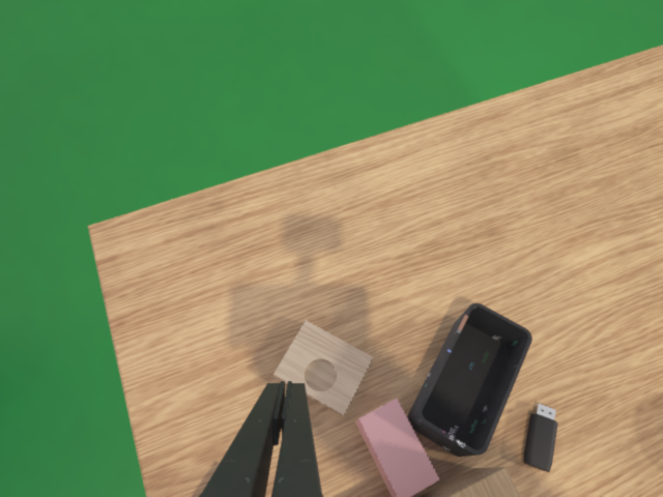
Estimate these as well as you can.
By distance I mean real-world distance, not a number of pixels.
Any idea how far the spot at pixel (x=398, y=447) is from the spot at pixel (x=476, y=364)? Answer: Roughly 4.0 inches.
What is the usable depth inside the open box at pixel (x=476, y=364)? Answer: Roughly 1.6 inches.
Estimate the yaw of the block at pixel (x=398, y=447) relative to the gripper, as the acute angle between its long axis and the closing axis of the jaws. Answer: Roughly 64 degrees.
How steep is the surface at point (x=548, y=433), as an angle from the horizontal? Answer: Roughly 2 degrees.
